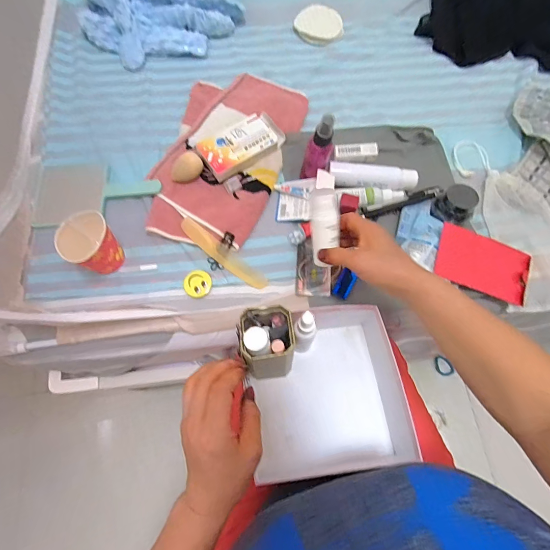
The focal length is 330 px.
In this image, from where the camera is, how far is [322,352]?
0.523 metres

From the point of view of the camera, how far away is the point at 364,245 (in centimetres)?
39.1

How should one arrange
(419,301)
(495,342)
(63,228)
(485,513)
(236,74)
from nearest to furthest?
(485,513) → (495,342) → (419,301) → (63,228) → (236,74)

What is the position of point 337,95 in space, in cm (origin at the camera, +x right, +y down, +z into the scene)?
(12.2, -35.0, 64.1)

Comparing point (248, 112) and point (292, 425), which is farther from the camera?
point (248, 112)

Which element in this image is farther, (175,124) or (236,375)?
(175,124)

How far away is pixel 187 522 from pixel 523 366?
1.104 feet

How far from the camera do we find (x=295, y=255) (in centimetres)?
53.4

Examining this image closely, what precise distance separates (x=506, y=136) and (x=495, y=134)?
20mm

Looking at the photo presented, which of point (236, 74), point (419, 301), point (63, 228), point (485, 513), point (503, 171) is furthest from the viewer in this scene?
point (236, 74)

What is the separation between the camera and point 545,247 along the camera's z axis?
530 mm

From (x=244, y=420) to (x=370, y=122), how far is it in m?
0.574

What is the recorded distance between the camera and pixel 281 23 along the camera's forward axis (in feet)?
2.410

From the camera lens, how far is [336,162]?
0.552 m

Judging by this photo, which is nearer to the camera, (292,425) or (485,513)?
(485,513)

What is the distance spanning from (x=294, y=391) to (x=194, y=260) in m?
0.255

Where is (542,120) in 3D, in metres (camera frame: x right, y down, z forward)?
(0.485, -0.280, 0.596)

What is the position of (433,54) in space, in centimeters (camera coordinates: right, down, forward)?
(33.2, -46.3, 68.8)

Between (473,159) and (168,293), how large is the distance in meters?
0.582

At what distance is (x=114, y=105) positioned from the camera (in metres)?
0.620

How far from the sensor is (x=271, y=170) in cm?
57.5

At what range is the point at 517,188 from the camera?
1.843ft

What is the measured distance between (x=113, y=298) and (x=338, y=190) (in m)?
0.394
